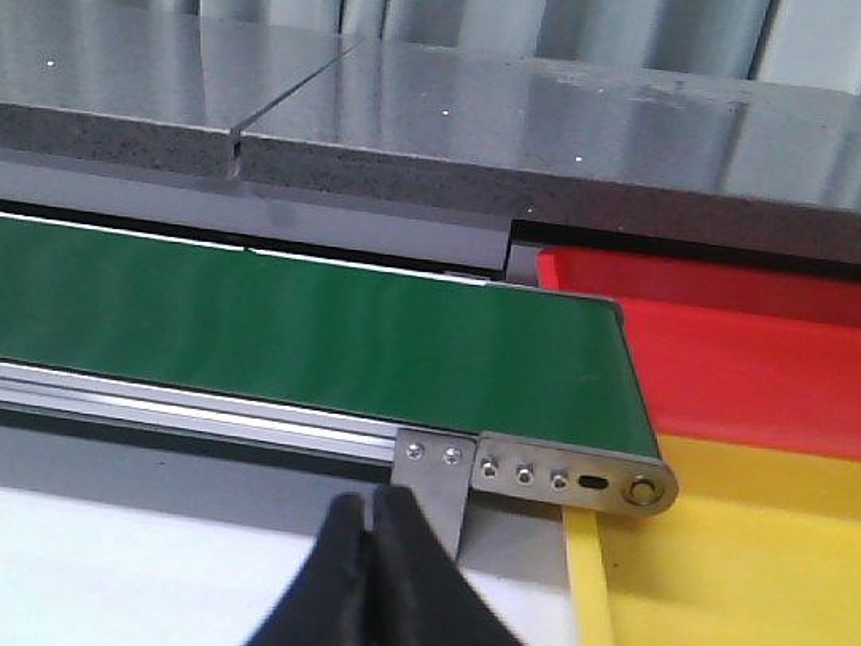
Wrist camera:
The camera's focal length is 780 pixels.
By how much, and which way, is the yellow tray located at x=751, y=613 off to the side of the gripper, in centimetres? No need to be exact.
Something like 16 centimetres right.
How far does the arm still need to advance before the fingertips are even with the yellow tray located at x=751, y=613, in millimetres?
About 178 millimetres, forward only.
